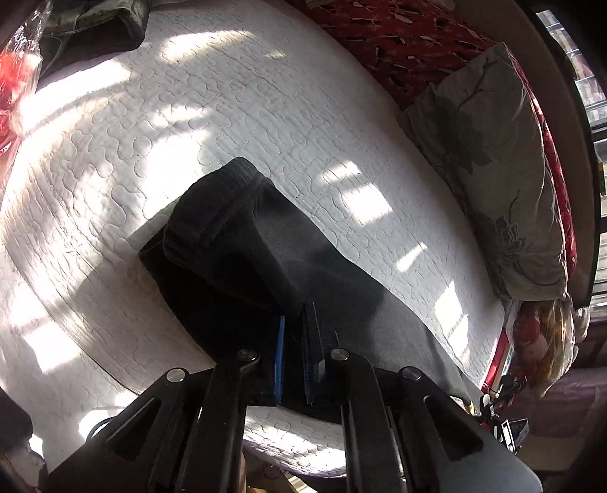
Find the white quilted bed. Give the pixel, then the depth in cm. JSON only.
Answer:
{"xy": [228, 114], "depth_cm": 20.6}

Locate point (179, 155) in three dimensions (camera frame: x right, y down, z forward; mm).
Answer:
(-99, -81, 177)

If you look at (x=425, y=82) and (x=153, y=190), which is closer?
(x=153, y=190)

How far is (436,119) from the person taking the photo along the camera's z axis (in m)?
0.319

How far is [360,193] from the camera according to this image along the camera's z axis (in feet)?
0.882

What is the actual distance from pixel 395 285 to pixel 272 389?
254mm

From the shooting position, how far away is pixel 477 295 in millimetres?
412

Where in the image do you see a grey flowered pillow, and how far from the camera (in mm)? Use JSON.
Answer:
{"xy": [485, 171], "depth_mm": 307}

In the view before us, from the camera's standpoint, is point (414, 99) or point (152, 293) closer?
point (152, 293)

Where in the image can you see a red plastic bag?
(11, 76)

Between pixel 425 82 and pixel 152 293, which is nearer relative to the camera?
pixel 152 293

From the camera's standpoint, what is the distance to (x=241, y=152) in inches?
8.13

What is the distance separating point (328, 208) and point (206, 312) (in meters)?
0.159

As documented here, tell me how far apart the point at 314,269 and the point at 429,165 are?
1.122 feet

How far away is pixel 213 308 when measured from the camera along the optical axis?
167 millimetres

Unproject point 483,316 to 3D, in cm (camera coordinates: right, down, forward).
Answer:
(48.9, 17.3, 43.1)

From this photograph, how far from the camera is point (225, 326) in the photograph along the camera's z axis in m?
0.170

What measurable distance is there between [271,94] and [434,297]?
0.366 metres

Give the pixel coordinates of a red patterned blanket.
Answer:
(398, 38)

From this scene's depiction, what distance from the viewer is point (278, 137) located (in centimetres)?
22.9

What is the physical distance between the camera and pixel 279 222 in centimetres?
20.4
